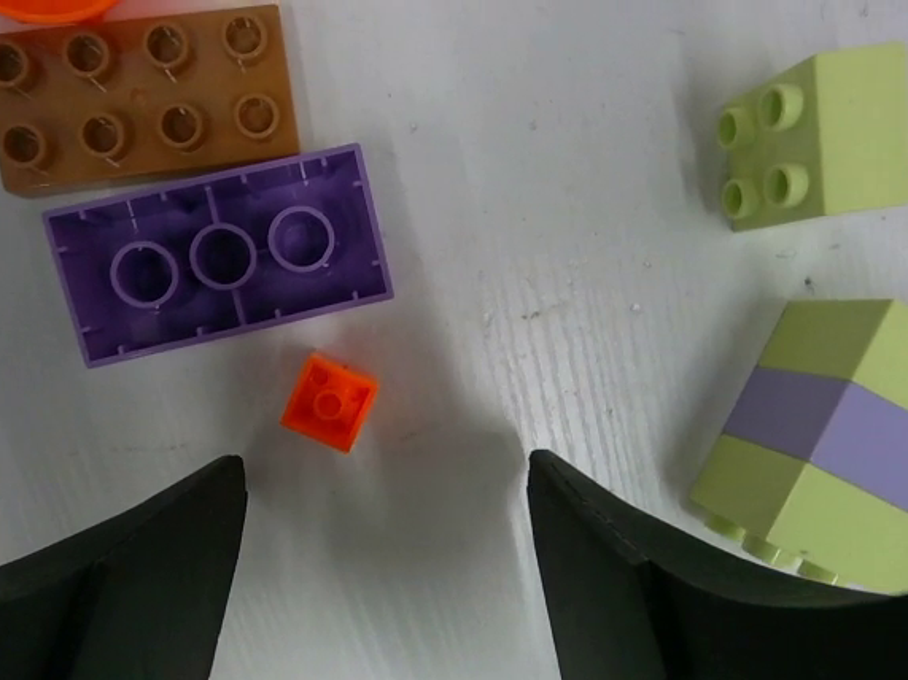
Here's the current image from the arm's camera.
(1) Want the small pale yellow-green plastic brick located at x=816, y=142 farther from the image centre? Push it from which side, right or left?
Solution: left
(2) If we cropped this photo down to only its left half, would the purple brick located at x=231, y=253 still be in it?
Solution: yes
(3) In Hebrew reading order, which of the small orange lego located at x=333, y=396 or the small pale yellow-green plastic brick located at x=816, y=142 would be read first?
Solution: the small pale yellow-green plastic brick
